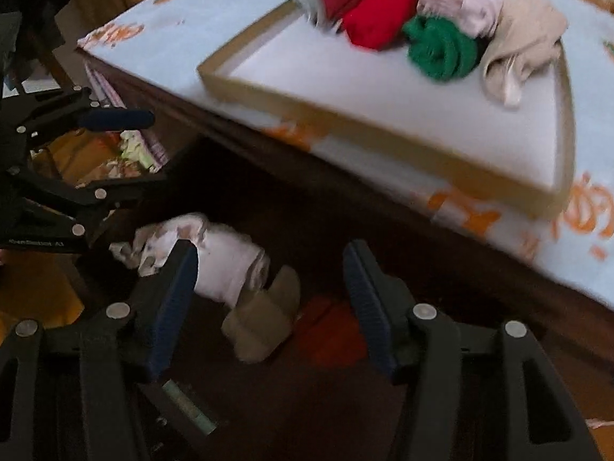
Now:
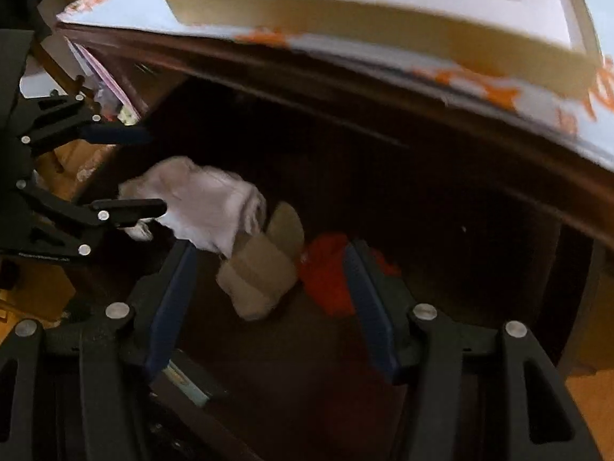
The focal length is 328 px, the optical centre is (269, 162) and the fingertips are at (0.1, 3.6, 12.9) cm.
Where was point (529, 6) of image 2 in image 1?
[524, 120]
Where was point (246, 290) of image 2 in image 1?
[247, 338]
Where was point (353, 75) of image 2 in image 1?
[359, 184]
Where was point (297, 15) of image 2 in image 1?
[320, 121]
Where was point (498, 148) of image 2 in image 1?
[469, 260]
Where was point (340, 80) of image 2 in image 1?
[349, 188]
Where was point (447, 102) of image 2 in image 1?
[433, 222]
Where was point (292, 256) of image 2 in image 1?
[289, 314]
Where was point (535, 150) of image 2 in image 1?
[498, 264]
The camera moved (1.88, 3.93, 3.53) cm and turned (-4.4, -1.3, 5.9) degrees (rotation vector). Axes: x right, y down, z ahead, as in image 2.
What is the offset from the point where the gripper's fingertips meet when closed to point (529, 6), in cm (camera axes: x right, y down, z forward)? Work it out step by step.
Match in image 1: (524, 120)
Lens distortion: too large to triangulate
Depth ≈ 15.3 cm
Right of the camera ≈ 18.0 cm
Down from the camera ≈ -10.7 cm
From the fingertips = (right, down, depth) - fingertips = (18.0, -10.7, 15.3) - (0.1, 3.6, 12.9) = (17.9, -14.3, 2.4) cm
Between the fingers? no
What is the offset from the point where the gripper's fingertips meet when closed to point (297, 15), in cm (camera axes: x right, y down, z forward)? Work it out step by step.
Match in image 1: (320, 121)
Lens distortion: too large to triangulate
Depth ≈ 18.0 cm
Right of the camera ≈ 1.7 cm
Down from the camera ≈ -8.7 cm
From the fingertips = (right, down, depth) - fingertips = (1.7, -8.7, 18.0) - (0.1, 3.6, 12.9) = (1.6, -12.3, 5.1) cm
Between the fingers? no
